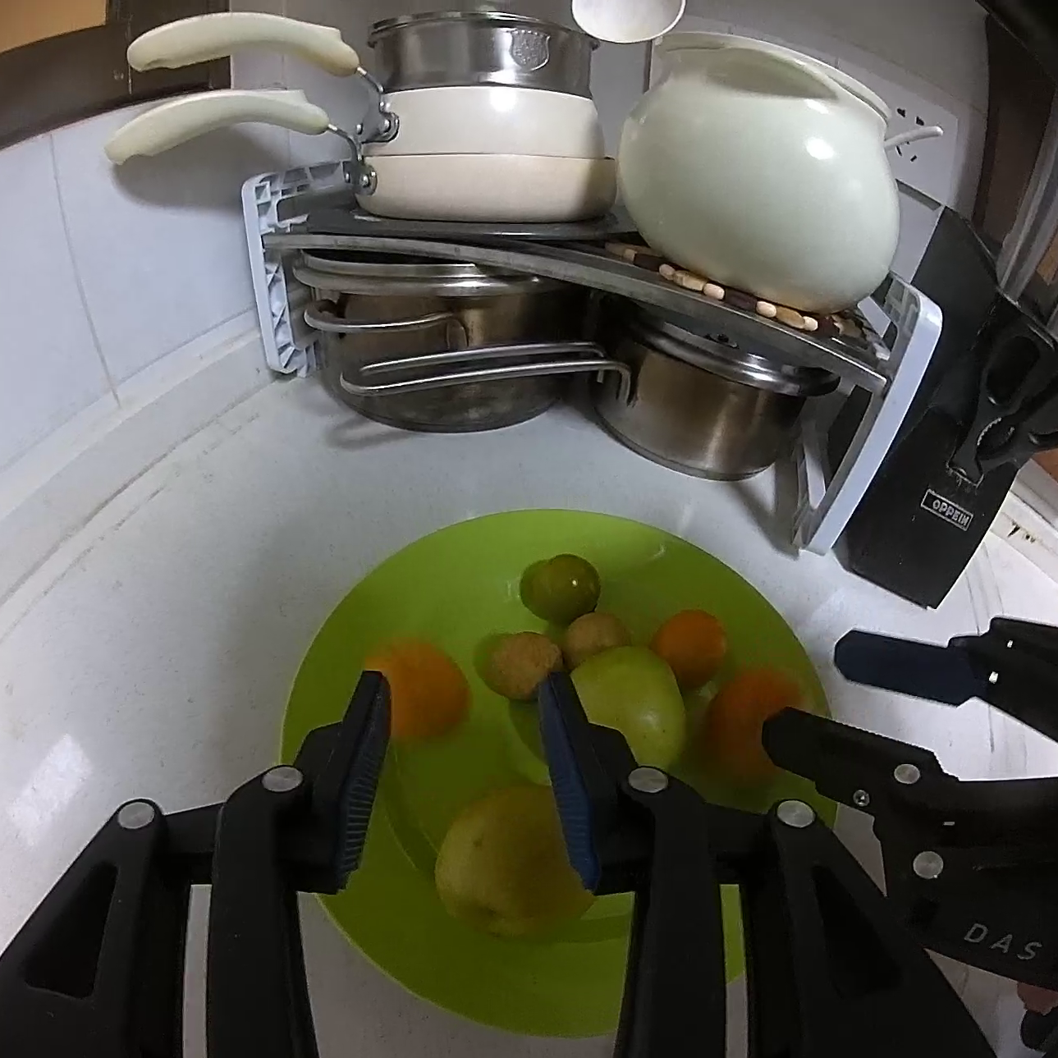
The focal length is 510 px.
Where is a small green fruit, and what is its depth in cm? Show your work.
Pixel: (560, 585)
Endpoints: (525, 607), (597, 571)
Size in the image = sqrt((597 - 525)^2 + (607 - 571)^2) = 80 px
Physical size: about 3.4 cm
Depth = focal length * physical size / size in the image = 510 * 3.4 / 80 = 21.7 cm
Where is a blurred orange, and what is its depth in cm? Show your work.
Pixel: (425, 690)
Endpoints: (402, 638), (440, 735)
Size in the image = sqrt((440 - 402)^2 + (735 - 638)^2) = 104 px
Physical size: about 3.8 cm
Depth = focal length * physical size / size in the image = 510 * 3.8 / 104 = 18.6 cm
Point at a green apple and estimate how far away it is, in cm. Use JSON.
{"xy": [635, 698], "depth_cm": 14.5}
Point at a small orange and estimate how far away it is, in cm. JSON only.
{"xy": [693, 648], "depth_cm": 17.8}
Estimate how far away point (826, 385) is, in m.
0.232
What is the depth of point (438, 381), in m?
0.236
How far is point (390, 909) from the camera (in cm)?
12.8
